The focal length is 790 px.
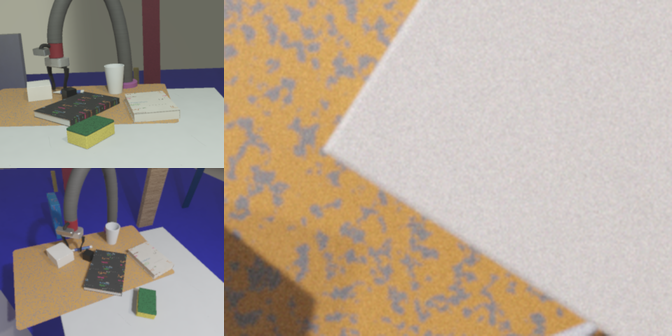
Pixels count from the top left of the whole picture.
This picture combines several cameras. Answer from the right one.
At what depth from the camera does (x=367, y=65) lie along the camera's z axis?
0.527ft

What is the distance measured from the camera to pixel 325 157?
0.535ft

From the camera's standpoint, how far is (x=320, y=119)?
162mm

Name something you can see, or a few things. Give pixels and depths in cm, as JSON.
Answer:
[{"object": "box", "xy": [669, 101], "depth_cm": 10.9}]

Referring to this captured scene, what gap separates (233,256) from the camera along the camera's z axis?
16.6 cm

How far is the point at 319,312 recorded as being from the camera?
16.7 cm

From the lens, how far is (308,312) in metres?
0.167

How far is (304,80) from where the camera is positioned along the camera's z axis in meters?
0.161

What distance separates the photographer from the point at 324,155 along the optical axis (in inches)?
6.42
